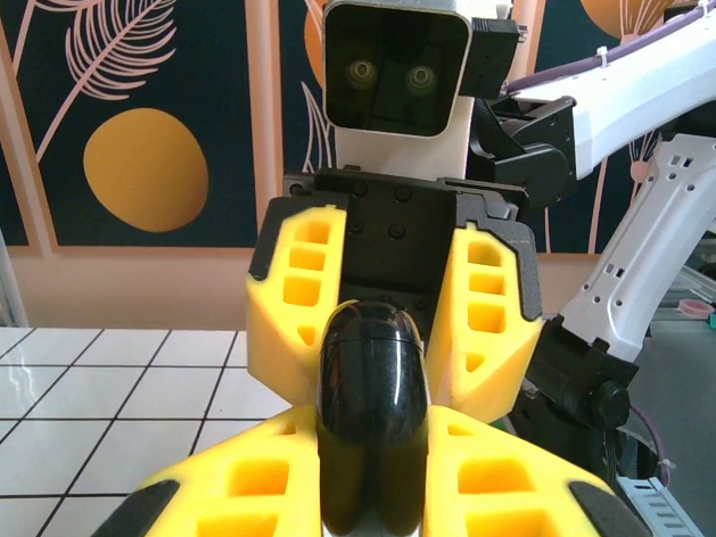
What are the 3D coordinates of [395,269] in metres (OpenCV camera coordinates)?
(0.015, 0.000, 0.182)

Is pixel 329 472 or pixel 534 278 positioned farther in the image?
pixel 534 278

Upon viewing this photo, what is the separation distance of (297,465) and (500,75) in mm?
128

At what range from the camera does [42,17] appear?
1.902 feet

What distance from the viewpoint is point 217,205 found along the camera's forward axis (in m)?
0.68

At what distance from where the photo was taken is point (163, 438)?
1.572ft

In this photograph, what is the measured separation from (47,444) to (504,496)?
55.3 cm

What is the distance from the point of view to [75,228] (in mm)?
683

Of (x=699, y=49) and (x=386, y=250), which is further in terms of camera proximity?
(x=699, y=49)

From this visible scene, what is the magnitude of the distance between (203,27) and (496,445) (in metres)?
0.67

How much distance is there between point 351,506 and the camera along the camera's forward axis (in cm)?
7.3

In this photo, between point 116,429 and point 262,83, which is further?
point 262,83

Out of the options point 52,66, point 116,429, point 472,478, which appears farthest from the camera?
point 52,66

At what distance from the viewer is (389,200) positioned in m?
0.17

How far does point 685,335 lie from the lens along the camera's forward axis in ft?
2.38

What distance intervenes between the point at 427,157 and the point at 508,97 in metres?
0.16

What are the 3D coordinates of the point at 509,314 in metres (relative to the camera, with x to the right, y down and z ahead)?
(0.042, 0.013, 0.126)

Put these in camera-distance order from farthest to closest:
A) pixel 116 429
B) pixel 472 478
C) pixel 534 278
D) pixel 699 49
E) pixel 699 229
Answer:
pixel 116 429, pixel 699 229, pixel 699 49, pixel 534 278, pixel 472 478

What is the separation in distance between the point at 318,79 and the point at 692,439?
2.111ft

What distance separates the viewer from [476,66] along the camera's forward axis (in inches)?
5.42

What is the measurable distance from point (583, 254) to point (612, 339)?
1.299 feet

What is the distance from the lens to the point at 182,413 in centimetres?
51.5

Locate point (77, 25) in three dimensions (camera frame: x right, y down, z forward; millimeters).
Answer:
(-366, -318, 584)
